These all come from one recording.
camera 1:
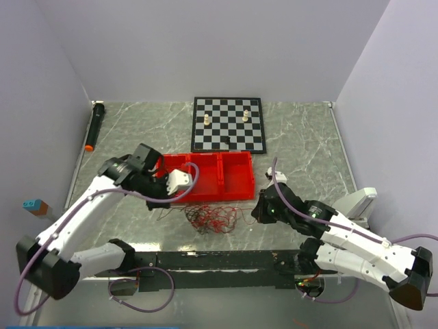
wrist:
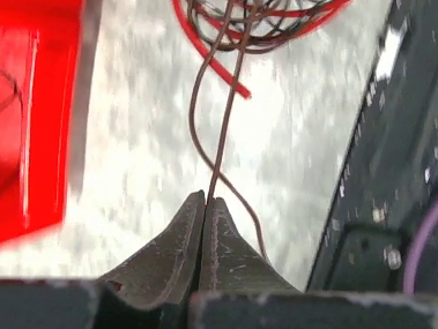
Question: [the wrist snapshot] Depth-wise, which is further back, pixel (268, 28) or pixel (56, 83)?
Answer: Pixel (268, 28).

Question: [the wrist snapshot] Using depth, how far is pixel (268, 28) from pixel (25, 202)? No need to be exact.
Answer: 7 in.

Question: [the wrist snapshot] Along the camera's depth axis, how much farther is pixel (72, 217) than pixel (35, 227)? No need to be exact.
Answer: 2 in.

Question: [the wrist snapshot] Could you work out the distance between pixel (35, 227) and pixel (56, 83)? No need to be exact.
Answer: 3 in.

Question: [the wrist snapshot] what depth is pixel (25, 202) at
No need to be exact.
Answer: 9 in.

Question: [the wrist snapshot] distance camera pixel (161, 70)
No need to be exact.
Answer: 11 in.

